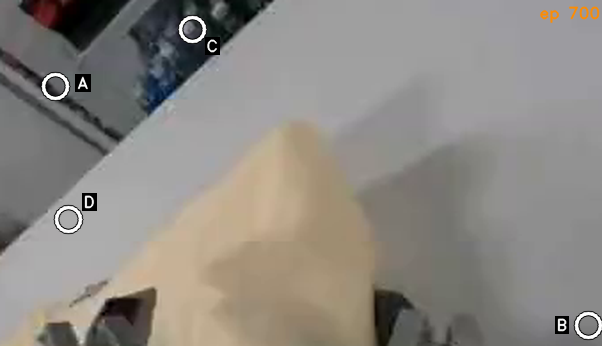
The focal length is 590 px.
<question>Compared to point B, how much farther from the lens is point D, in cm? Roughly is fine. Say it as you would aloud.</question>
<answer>thirty-seven centimetres</answer>
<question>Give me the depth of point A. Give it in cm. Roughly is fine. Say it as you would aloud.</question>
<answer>one hundred twenty-eight centimetres</answer>
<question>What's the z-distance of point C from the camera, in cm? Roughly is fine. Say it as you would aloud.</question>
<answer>one hundred twenty-nine centimetres</answer>
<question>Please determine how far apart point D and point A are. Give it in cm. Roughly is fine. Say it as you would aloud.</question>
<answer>eighty-five centimetres</answer>
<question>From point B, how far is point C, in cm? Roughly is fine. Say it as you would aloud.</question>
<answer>one hundred twenty-two centimetres</answer>
